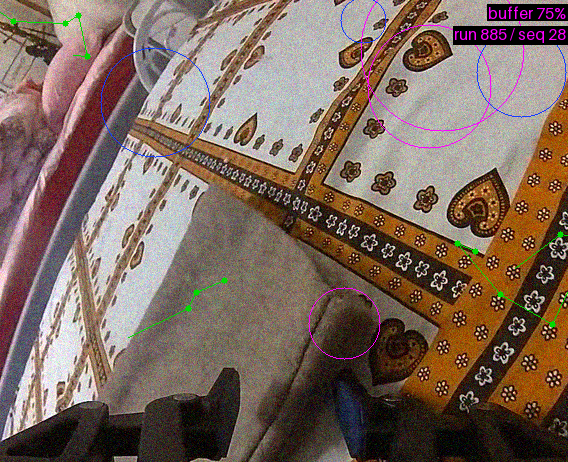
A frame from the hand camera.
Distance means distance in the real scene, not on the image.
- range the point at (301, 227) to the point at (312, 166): 4 cm
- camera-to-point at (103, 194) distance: 60 cm
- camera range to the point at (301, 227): 20 cm
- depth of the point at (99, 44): 115 cm
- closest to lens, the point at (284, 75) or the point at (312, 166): The point at (312, 166)
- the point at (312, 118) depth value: 24 cm
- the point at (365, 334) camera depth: 14 cm
